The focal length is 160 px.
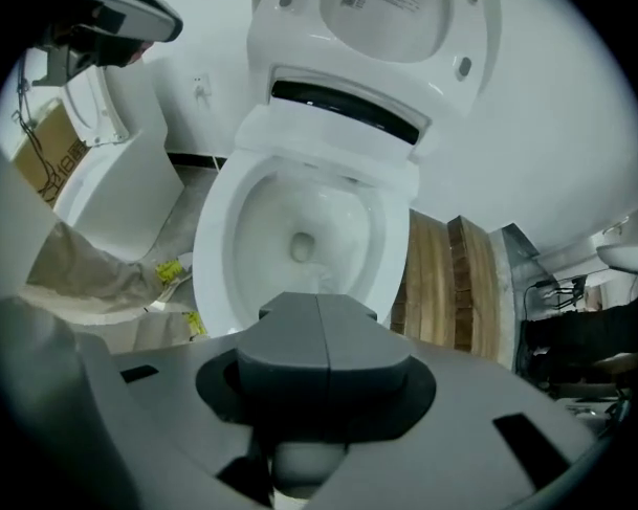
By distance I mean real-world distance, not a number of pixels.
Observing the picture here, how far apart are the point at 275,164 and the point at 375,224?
10.34 inches

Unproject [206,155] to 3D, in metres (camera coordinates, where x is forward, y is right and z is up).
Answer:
(0.610, -0.561, 0.493)

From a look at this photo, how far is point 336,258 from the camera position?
424mm

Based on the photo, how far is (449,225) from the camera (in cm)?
78.4

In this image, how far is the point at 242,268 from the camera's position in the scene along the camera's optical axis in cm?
30.3

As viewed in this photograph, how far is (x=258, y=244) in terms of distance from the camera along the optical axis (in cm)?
38.3

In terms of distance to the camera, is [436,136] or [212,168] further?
[212,168]

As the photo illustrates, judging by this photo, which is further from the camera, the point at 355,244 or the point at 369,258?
the point at 355,244

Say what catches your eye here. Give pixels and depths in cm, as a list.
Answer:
- wet bowl (299, 237): 49.6 cm

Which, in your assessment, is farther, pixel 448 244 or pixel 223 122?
pixel 448 244

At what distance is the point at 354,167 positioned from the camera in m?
0.292

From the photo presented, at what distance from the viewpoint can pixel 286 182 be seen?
1.279 ft

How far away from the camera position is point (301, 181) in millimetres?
398

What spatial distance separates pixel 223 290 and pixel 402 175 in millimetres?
407

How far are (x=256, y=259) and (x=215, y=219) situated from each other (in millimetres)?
157

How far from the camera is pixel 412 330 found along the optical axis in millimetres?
572

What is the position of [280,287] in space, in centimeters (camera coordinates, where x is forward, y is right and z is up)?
(40.6, -10.2, -8.6)

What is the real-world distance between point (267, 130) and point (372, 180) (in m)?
0.242
